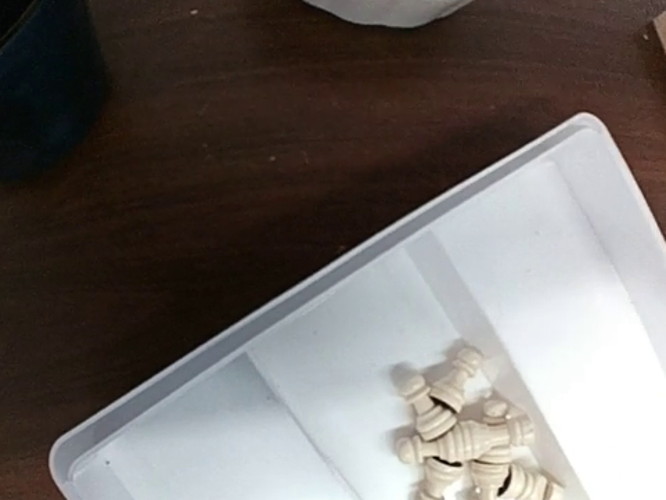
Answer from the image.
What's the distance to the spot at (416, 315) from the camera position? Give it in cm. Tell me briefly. 19.7 centimetres from the camera.
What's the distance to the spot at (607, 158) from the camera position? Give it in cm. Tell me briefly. 19.2 centimetres from the camera.
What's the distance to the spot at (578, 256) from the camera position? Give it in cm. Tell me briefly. 21.8 centimetres from the camera.
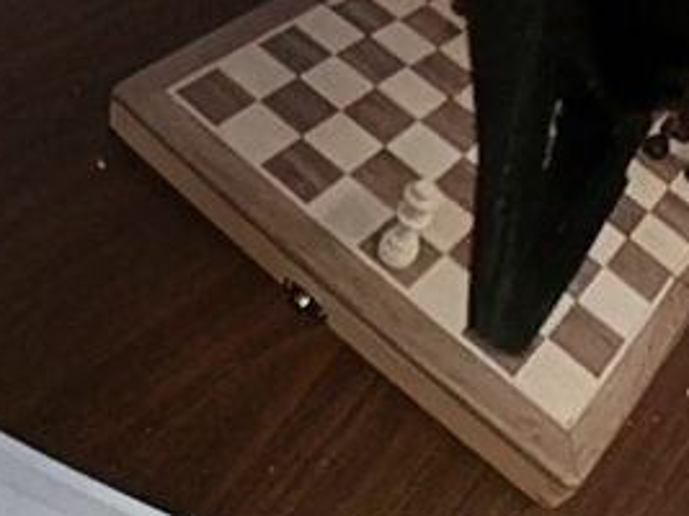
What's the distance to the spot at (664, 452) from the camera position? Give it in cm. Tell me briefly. 39.6 centimetres from the camera.
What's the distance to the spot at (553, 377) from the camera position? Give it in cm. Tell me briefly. 37.6 centimetres from the camera.
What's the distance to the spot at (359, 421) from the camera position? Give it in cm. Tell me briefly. 37.1 centimetres from the camera.
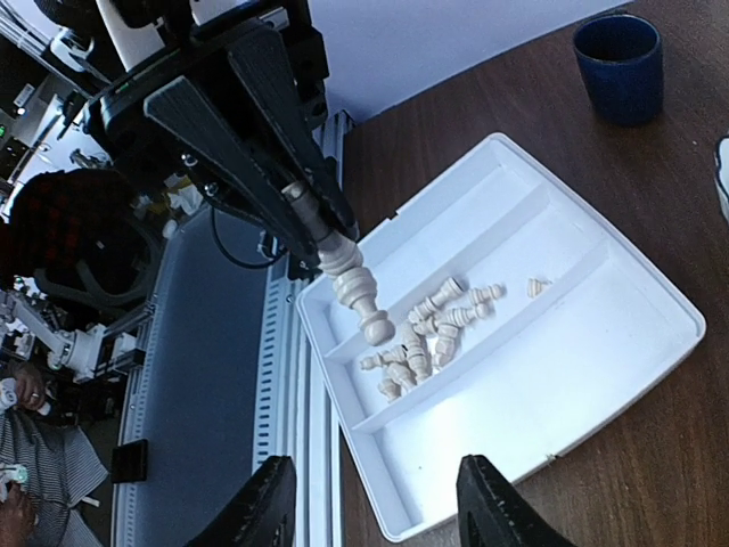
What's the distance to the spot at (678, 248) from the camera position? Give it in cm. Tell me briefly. 24.3 centimetres from the camera.
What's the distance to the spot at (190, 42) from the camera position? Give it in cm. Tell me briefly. 11.9 centimetres from the camera.
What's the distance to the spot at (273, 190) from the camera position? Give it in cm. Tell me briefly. 11.4 centimetres from the camera.
